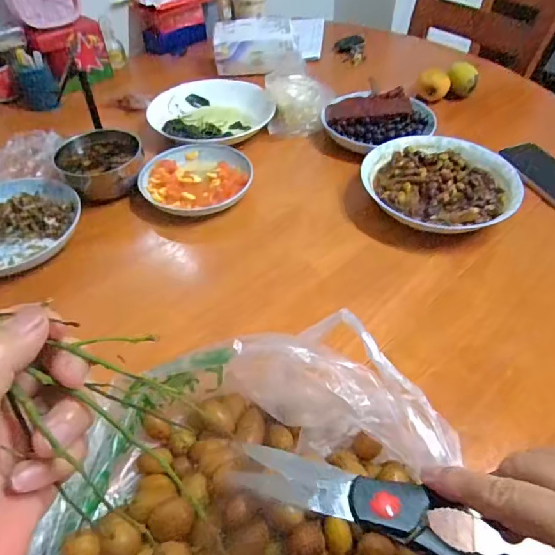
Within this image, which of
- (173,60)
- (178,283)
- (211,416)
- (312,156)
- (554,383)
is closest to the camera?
(211,416)

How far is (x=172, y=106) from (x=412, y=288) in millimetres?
545

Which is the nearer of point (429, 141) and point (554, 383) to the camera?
point (554, 383)

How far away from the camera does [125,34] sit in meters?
0.984

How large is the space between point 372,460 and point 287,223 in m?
0.320

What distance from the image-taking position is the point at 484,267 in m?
0.529

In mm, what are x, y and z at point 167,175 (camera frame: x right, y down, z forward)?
(-155, -144, 643)

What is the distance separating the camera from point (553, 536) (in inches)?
7.92

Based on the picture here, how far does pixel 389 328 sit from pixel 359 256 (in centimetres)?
10.4

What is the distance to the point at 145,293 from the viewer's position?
1.693 ft

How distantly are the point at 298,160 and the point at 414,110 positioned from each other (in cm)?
20.3

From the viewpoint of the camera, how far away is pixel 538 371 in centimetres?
43.0

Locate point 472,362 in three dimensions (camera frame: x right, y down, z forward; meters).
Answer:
(0.190, 0.082, 0.441)

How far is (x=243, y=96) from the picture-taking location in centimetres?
82.0

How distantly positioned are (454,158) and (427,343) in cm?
28.8

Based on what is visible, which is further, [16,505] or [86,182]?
[86,182]

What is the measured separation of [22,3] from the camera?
31.81 inches

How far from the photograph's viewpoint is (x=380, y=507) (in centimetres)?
24.1

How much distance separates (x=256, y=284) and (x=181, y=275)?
0.303 feet

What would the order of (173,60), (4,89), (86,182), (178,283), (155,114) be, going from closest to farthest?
(178,283)
(86,182)
(155,114)
(4,89)
(173,60)

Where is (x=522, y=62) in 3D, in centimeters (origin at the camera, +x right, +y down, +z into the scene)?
(63.9, -56.0, 118.7)

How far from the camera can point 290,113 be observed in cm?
72.3

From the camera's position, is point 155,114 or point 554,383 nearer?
point 554,383
